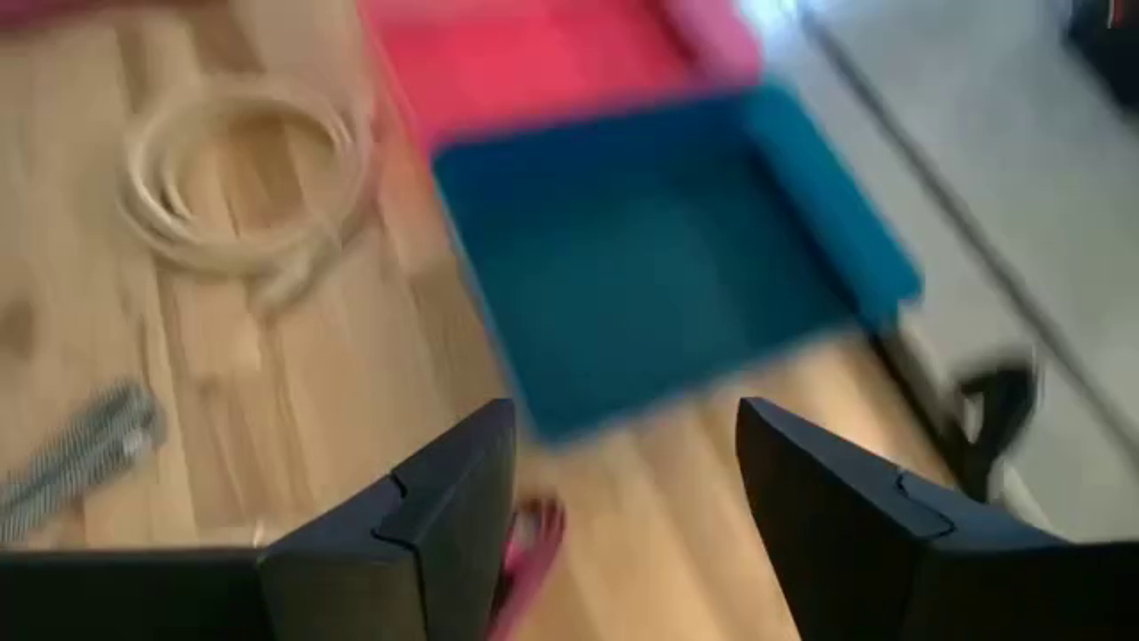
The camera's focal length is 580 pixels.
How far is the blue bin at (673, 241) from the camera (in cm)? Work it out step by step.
Physical size ≈ 24.9 cm
Edges: (482, 301), (846, 173)
Size in the image = √((846 − 482)² + (301 − 173)²) = 386 px
Distance from the camera = focal length × physical size / size in the image = 580 × 24.9 / 386 = 37.4 cm
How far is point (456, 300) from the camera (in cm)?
35.5
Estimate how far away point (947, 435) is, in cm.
36.1
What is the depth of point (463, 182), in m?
0.36
